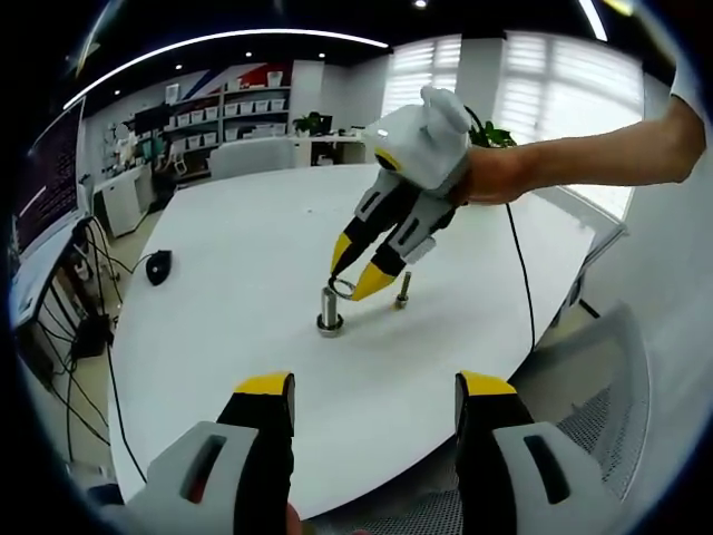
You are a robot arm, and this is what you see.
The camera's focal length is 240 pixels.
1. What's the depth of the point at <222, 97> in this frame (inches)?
~107.5 in
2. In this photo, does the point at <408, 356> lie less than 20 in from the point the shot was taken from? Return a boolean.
true
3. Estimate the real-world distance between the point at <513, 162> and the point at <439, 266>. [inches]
~11.7 in
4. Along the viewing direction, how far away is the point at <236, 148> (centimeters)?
~89.5 cm
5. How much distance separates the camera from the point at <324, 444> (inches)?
~7.3 in
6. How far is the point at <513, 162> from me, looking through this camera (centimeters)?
~17.8 cm
